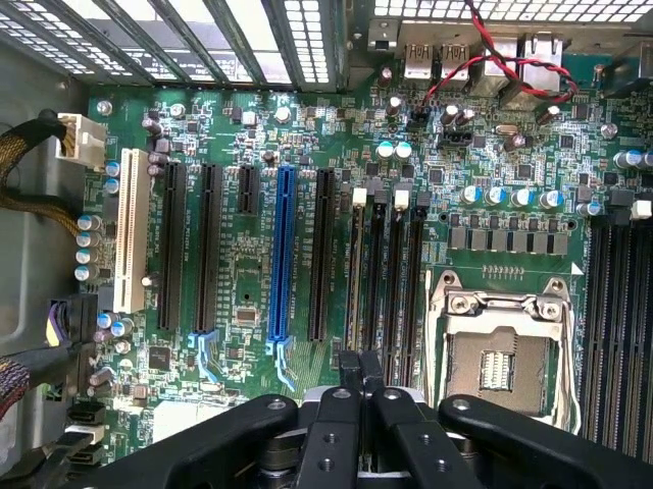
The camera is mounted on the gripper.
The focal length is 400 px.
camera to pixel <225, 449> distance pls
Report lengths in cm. 8.7 cm
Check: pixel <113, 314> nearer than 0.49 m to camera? yes
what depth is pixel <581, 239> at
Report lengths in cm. 20.7 cm
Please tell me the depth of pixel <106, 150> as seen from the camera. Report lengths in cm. 21.9 cm
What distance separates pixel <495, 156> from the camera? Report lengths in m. 0.209 m
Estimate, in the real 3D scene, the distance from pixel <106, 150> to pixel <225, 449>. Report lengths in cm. 19.2 cm
